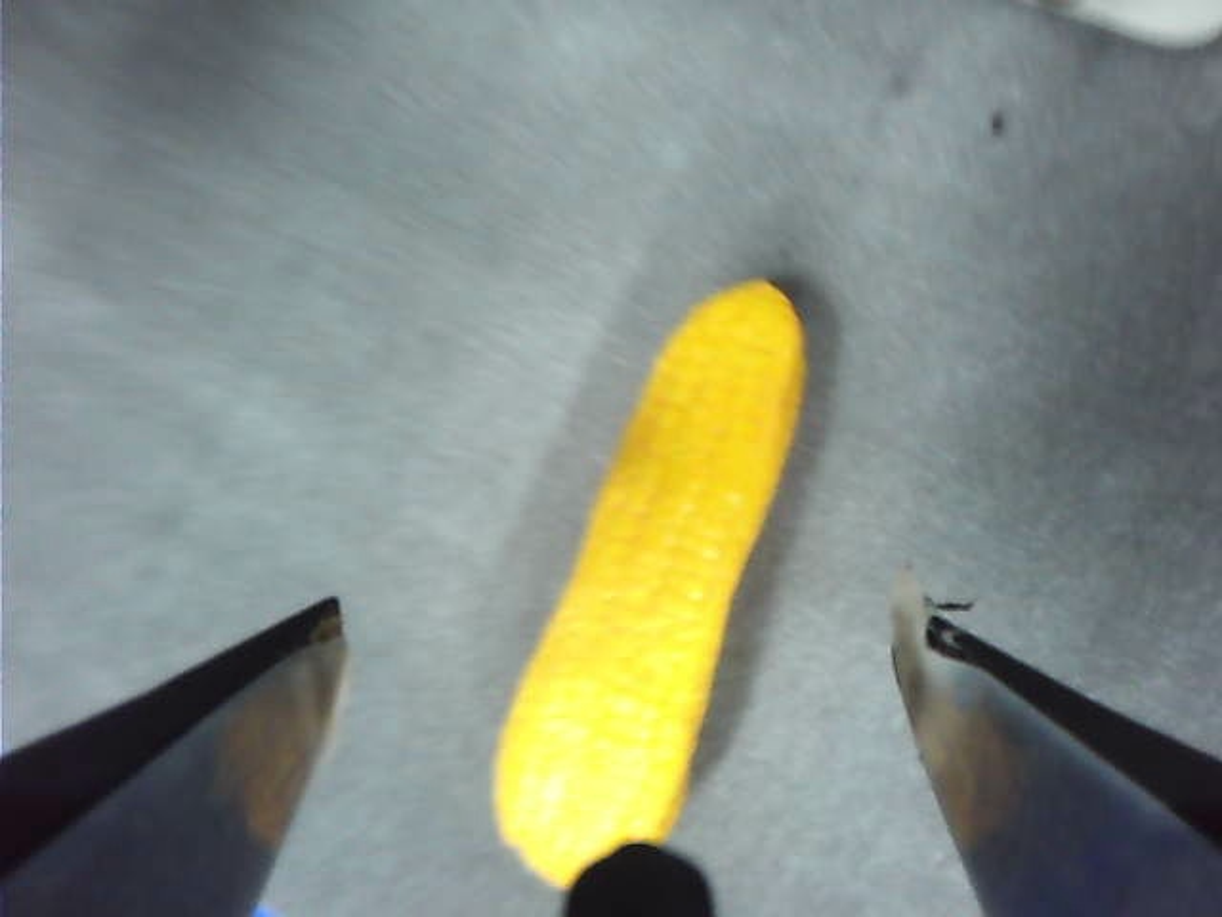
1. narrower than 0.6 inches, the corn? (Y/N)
N
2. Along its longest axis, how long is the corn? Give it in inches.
5.2
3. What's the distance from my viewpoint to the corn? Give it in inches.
6.8
